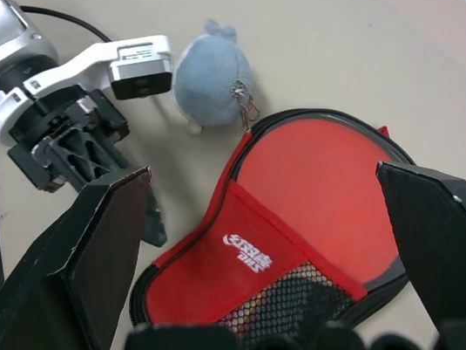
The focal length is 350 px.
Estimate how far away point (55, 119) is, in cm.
18.9
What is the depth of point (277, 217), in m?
0.259
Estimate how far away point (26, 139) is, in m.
0.188
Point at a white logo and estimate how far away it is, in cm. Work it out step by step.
Pixel: (250, 256)
Edges: (223, 237), (266, 267)
Apparent size = √((266 - 223)² + (267 - 237)²) = 52 px
True size ≈ 3.6 cm
Depth = focal length × true size / apparent size = 350 × 3.6 / 52 = 24.2 cm
